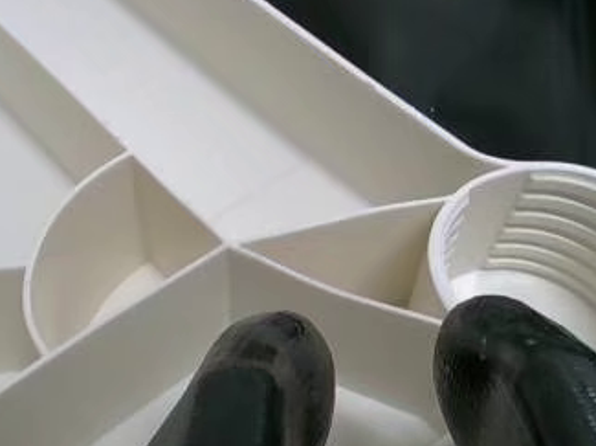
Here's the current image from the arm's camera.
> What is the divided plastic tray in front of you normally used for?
It is used to hold and sort small items in separate compartments.
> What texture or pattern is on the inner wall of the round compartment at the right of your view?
Raised parallel ridges
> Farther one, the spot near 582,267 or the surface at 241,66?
the surface at 241,66
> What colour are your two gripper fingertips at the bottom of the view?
Black
